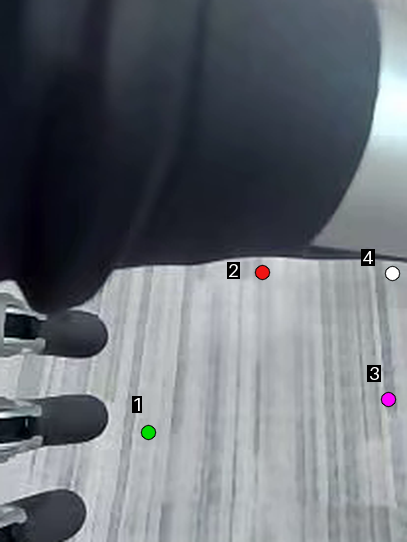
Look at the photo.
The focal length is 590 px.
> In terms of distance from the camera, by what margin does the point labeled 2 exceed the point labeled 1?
107 mm
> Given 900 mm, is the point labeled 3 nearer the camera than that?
yes
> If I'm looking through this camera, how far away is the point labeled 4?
710 mm
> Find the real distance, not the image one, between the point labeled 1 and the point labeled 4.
341 mm
